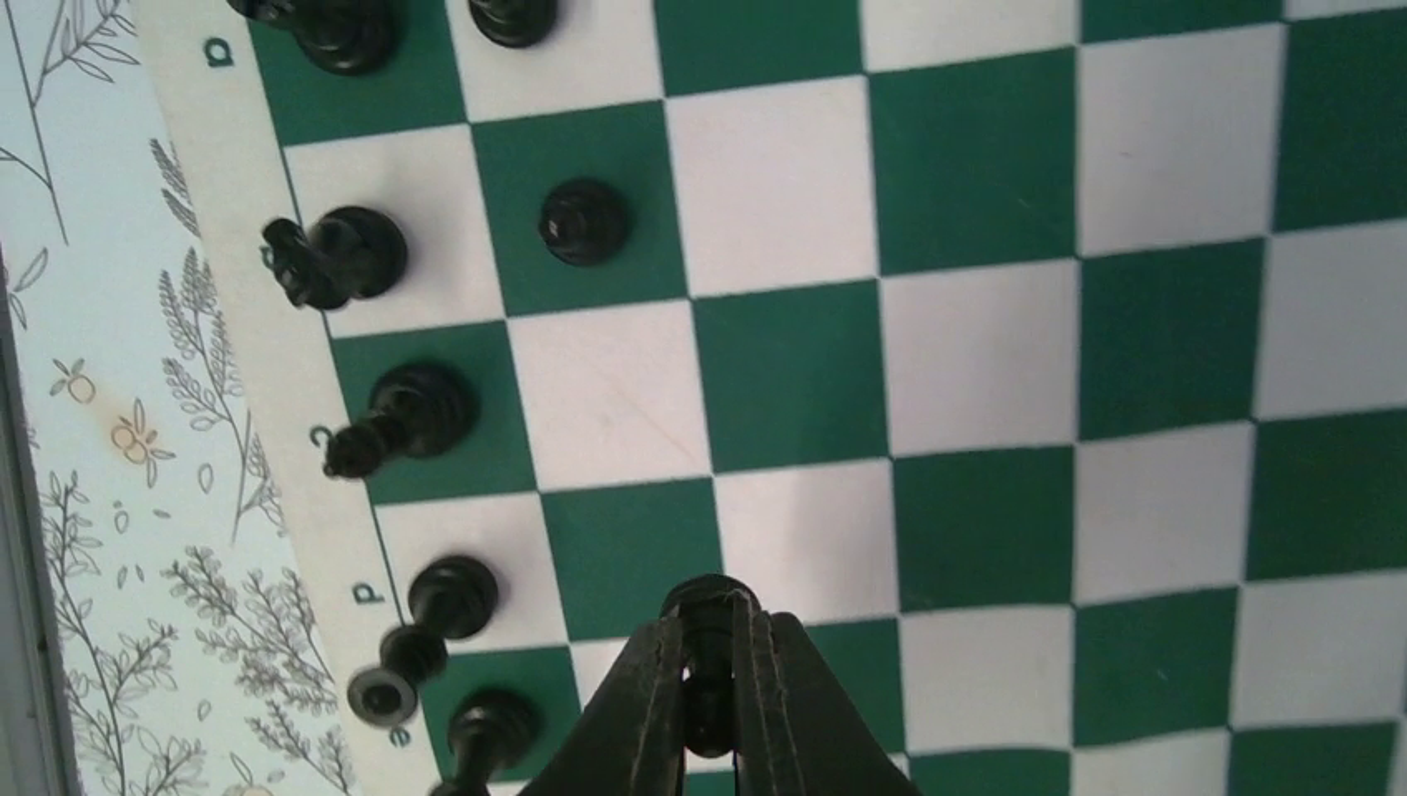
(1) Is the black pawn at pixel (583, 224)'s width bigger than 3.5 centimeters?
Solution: nope
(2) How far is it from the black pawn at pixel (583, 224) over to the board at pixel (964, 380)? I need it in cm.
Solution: about 8.1 centimeters
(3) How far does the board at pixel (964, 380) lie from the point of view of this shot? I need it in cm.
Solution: about 14.3 centimeters
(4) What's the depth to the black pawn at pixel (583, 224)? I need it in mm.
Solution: about 131 millimeters
